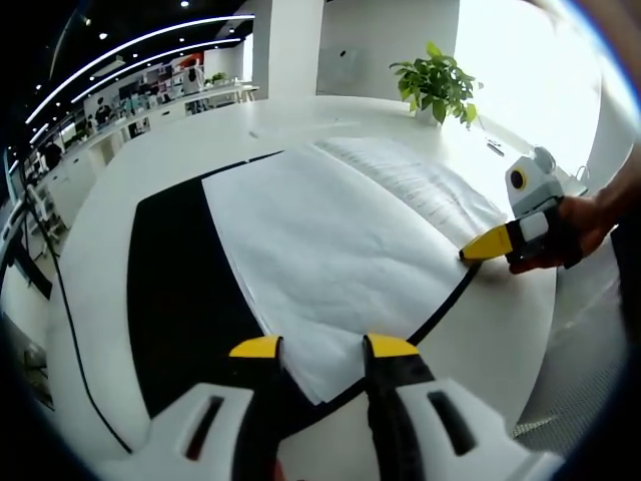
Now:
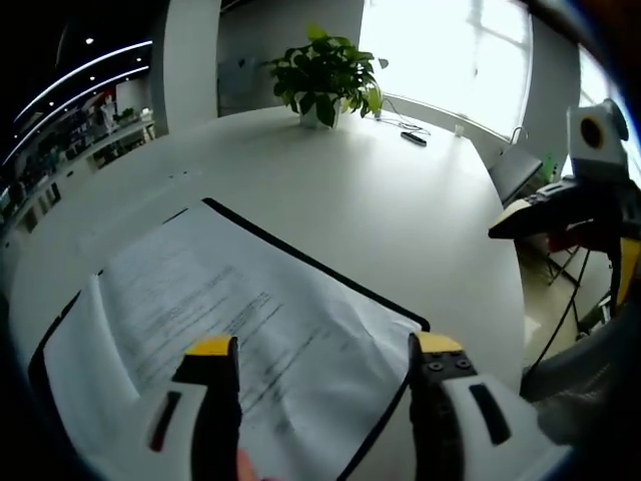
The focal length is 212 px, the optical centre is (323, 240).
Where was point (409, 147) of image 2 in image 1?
[491, 154]
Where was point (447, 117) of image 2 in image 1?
[522, 142]
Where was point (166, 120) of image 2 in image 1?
[268, 89]
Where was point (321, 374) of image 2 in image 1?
[472, 201]
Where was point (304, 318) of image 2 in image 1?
[460, 185]
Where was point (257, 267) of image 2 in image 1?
[432, 166]
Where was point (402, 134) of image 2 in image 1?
[487, 144]
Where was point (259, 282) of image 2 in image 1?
[436, 170]
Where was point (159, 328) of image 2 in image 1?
[390, 169]
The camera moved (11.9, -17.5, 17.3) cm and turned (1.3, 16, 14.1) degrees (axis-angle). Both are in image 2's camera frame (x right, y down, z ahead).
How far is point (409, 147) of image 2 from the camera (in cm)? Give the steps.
Same point in image 1: (491, 154)
Lens distortion: too large to triangulate
Estimated depth: about 56.9 cm
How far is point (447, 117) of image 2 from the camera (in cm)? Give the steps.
Same point in image 1: (522, 142)
Lens distortion: too large to triangulate
Estimated depth: about 152.6 cm
